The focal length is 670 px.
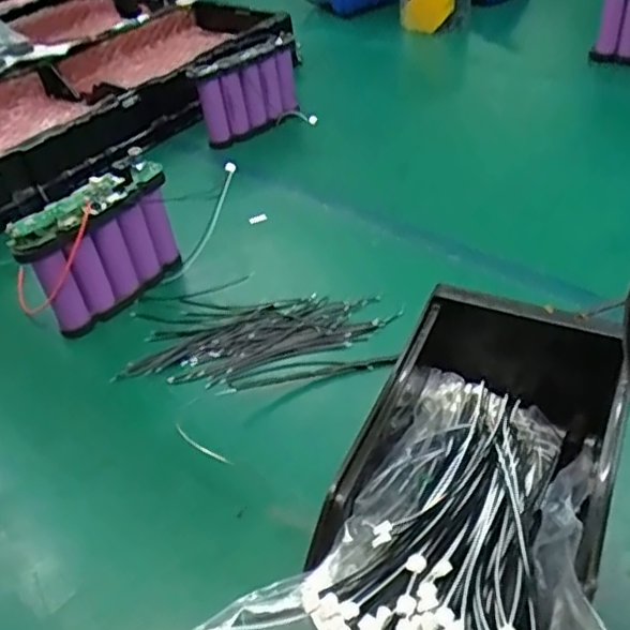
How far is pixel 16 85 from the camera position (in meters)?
0.713

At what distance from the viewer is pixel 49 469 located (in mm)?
384

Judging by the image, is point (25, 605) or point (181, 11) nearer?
point (25, 605)

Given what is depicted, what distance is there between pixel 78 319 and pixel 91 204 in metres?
0.083

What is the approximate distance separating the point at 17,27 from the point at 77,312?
1.758 feet

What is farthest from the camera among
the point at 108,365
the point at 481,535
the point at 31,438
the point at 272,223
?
the point at 272,223

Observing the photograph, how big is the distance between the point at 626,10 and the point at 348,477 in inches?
25.28

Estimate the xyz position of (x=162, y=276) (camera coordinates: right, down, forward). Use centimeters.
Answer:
(-11.6, -2.9, 51.2)

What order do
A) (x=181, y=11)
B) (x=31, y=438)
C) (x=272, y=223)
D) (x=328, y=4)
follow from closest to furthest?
(x=31, y=438)
(x=272, y=223)
(x=181, y=11)
(x=328, y=4)

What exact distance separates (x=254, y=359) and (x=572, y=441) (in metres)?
0.199

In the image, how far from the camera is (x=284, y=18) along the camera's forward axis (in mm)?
755

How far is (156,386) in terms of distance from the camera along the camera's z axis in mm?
429

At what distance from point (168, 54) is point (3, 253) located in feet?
1.259

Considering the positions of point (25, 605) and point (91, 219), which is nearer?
point (25, 605)

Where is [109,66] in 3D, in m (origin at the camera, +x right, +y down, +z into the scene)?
(-0.234, -0.282, 0.768)

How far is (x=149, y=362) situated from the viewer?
0.443m

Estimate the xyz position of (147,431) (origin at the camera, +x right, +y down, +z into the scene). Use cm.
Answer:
(-9.8, 6.8, 39.3)

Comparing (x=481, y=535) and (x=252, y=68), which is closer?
(x=481, y=535)

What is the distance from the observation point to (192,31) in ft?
2.787

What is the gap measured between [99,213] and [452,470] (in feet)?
0.932

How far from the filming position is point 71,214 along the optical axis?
0.439 meters

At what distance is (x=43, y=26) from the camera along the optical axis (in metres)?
0.799

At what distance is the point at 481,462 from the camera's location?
1.075 feet
